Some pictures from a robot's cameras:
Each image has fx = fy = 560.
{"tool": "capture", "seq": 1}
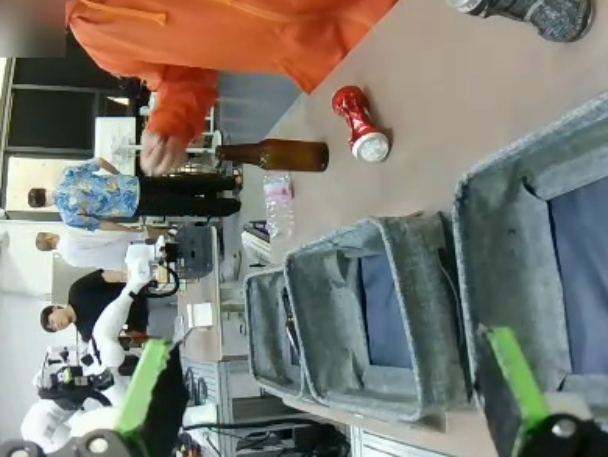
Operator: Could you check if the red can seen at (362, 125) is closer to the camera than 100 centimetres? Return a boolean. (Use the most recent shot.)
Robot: True
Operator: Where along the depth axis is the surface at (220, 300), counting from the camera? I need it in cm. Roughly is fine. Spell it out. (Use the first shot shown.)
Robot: Two hundred forty centimetres.
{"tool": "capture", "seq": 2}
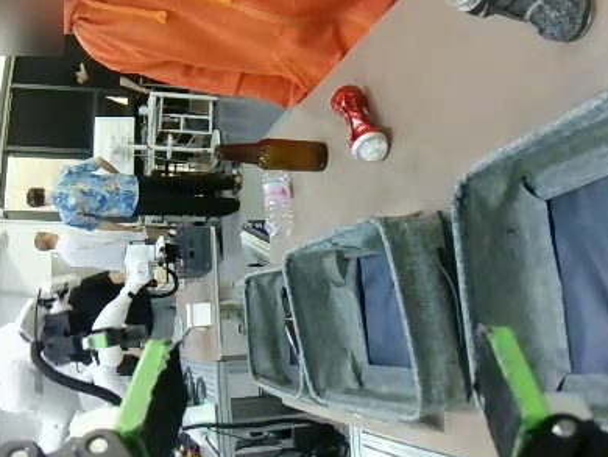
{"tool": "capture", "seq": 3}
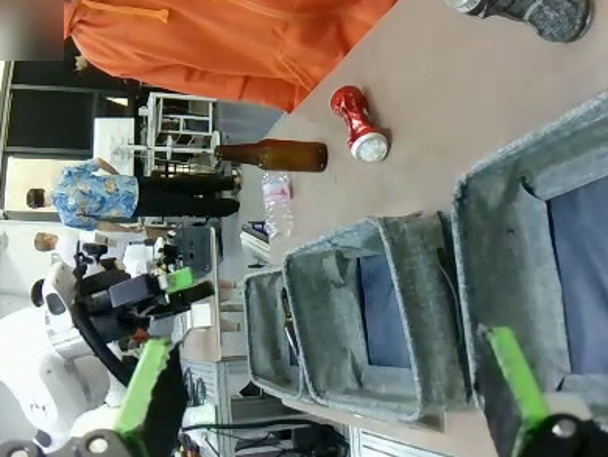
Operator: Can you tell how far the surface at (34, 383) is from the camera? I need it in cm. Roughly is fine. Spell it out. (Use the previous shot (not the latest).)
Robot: Ninety centimetres.
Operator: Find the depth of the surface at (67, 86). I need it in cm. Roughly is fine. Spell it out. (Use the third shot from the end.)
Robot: Five hundred eighty-three centimetres.
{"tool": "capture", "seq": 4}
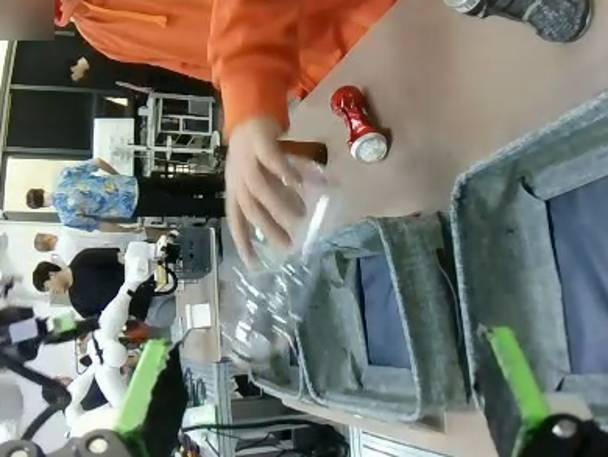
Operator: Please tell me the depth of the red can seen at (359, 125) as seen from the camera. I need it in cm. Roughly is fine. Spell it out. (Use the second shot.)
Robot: Seventy-seven centimetres.
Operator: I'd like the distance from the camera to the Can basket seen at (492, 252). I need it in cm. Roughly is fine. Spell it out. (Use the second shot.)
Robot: Forty-nine centimetres.
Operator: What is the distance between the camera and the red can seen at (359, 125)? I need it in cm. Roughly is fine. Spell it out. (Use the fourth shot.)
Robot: Seventy-seven centimetres.
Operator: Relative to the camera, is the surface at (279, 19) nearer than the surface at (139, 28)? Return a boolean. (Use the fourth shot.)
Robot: True
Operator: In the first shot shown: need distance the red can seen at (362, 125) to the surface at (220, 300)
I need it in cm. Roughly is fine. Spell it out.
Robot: One hundred seventy-five centimetres.
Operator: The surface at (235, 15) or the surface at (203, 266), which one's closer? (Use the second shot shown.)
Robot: The surface at (235, 15).
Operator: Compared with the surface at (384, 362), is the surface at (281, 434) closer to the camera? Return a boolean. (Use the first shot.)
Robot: False
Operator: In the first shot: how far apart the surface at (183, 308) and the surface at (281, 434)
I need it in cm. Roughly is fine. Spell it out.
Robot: Seventy-nine centimetres.
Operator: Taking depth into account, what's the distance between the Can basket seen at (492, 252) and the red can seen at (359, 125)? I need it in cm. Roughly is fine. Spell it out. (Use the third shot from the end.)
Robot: Thirty-four centimetres.
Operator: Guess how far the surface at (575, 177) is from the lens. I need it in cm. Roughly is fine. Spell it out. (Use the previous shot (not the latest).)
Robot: Forty-four centimetres.
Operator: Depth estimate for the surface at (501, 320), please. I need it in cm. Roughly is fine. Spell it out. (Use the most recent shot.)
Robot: Forty-eight centimetres.
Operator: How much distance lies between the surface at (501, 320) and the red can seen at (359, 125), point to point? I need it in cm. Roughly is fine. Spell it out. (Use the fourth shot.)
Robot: Thirty-eight centimetres.
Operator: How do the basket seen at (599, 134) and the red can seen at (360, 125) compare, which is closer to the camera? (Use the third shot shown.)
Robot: The basket.
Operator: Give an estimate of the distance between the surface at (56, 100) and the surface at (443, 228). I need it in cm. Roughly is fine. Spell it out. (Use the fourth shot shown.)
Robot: Six hundred eleven centimetres.
